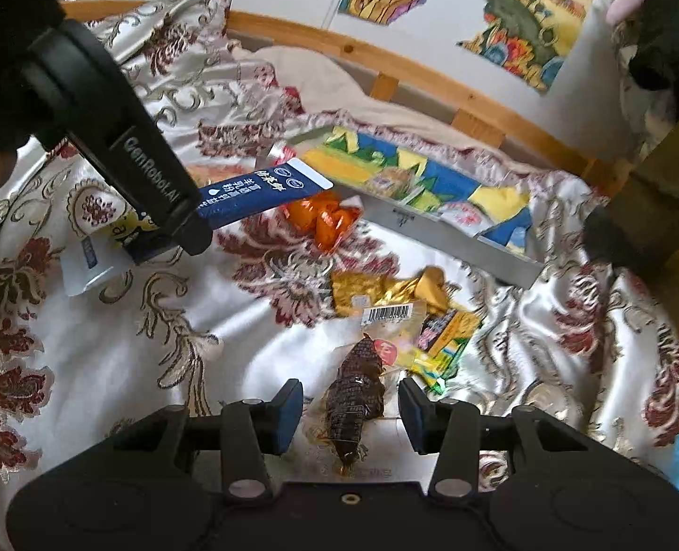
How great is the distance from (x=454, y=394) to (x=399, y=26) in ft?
2.60

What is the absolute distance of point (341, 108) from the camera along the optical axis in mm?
640

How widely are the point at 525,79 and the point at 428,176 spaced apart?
41.7cm

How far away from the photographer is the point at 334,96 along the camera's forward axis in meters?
0.65

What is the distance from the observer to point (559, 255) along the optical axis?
43.6 cm

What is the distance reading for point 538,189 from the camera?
577 millimetres

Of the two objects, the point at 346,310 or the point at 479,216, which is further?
the point at 479,216

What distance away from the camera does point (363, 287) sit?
0.962ft

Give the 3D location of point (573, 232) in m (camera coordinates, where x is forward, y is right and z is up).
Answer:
(0.464, 0.366, 0.075)

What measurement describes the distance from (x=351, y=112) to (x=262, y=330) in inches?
21.57

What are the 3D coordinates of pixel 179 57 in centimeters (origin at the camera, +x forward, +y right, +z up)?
(52.5, -30.5, 42.1)

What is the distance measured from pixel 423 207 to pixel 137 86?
504mm

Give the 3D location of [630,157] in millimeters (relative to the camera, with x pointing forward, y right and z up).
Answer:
(566, 659, 289)

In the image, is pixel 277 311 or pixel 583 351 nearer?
pixel 277 311

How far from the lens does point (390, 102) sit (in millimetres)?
705

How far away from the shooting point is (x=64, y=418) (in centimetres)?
13.4

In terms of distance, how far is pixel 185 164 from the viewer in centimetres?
37.8

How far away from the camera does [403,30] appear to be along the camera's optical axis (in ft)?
2.17

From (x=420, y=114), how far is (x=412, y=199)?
1.067 feet

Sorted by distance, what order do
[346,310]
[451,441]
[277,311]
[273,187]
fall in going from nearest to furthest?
1. [451,441]
2. [273,187]
3. [277,311]
4. [346,310]

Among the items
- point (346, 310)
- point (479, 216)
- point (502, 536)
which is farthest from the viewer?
point (479, 216)

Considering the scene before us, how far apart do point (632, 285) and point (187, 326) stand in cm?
46.6

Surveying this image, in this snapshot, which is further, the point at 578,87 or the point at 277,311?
the point at 578,87
